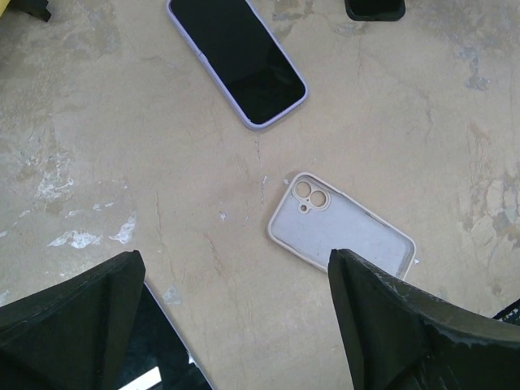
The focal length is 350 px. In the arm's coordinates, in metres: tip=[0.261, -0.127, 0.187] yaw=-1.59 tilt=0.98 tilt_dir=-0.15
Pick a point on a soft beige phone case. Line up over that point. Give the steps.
Soft beige phone case: pixel (320, 223)
Where the gripper would land: (206, 252)
Gap right in the picture ≈ 0.110 m
Gap up in the picture ≈ 0.028 m
Picture right, in the arm's axes = (cos(yaw), sin(yaw)) = (cos(-1.59), sin(-1.59)) = (-0.019, -1.000)
Picture up, in the arm's axes = (-sin(yaw), cos(yaw)) = (1.000, -0.019)
Move = gap right × picture right + gap up × picture up = 0.110 × (-0.019, -1.000) + 0.028 × (1.000, -0.019) = (0.026, -0.111) m
Target = tip + move = (0.261, -0.127) + (0.026, -0.111) = (0.287, -0.238) m
Distance to move = √(0.026² + (-0.111)²) = 0.114 m
Lined up before the move (within 0.02 m)? 0.114 ≥ 0.02, so no
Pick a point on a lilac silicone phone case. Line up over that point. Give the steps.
Lilac silicone phone case: pixel (253, 126)
Where the gripper would land: (206, 252)
Gap right in the picture ≈ 0.040 m
Gap up in the picture ≈ 0.118 m
Picture right, in the arm's axes = (cos(yaw), sin(yaw)) = (cos(-1.59), sin(-1.59)) = (-0.019, -1.000)
Picture up, in the arm's axes = (-sin(yaw), cos(yaw)) = (1.000, -0.019)
Move = gap right × picture right + gap up × picture up = 0.040 × (-0.019, -1.000) + 0.118 × (1.000, -0.019) = (0.117, -0.042) m
Target = tip + move = (0.261, -0.127) + (0.117, -0.042) = (0.378, -0.169) m
Distance to move = √(0.117² + (-0.042)²) = 0.124 m
Lined up before the move (within 0.02 m)? 0.124 ≥ 0.02, so no
